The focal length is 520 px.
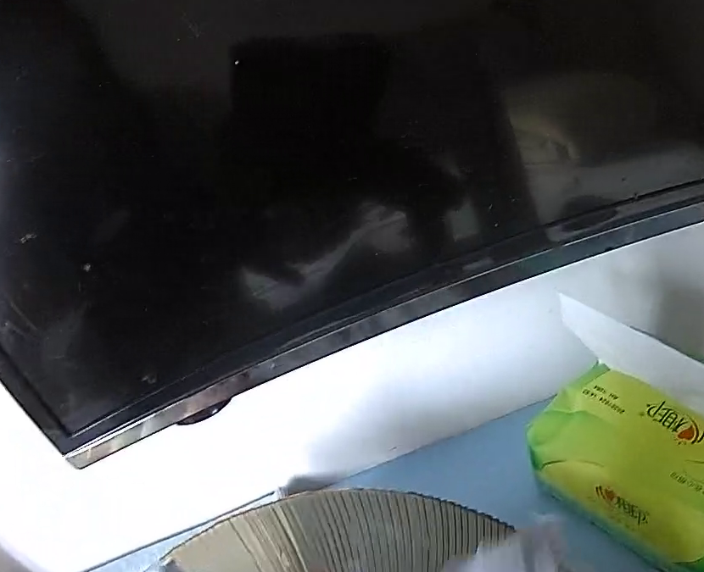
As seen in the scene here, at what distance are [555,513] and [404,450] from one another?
0.332ft

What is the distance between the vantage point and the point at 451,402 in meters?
0.296

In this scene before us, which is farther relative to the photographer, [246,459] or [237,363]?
[246,459]

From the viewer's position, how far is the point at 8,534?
30.6cm

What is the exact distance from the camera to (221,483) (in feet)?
0.999

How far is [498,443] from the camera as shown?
0.296m

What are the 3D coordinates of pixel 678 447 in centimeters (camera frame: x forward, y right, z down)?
(21.0, 15.8, 7.1)

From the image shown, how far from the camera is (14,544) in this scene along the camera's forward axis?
1.025ft

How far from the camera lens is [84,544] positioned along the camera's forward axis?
0.318 m

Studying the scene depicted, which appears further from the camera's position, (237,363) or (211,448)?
(211,448)

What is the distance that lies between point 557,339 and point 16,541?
41.3cm

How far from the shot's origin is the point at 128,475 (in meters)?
0.296

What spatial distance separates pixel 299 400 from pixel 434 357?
0.255 feet

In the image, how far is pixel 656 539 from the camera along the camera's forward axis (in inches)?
7.36

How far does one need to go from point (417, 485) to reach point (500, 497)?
52mm

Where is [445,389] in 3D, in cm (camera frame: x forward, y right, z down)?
(29.1, 5.3, 5.8)

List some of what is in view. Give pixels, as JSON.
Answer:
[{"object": "basket", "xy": [365, 531]}]
